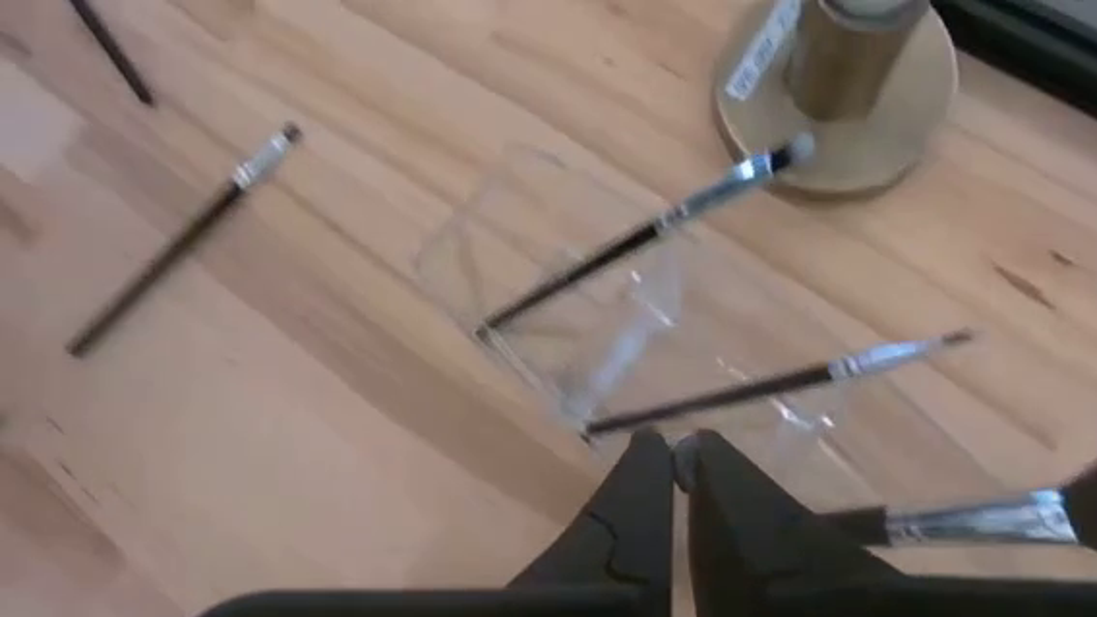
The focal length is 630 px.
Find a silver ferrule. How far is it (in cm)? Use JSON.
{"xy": [256, 167], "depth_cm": 29.1}
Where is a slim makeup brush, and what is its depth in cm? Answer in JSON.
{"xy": [801, 146], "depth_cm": 25.6}
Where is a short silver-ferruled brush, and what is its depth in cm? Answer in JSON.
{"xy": [875, 360], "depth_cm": 25.4}
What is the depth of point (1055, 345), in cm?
25.1
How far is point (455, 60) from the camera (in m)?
0.296
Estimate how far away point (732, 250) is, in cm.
26.8
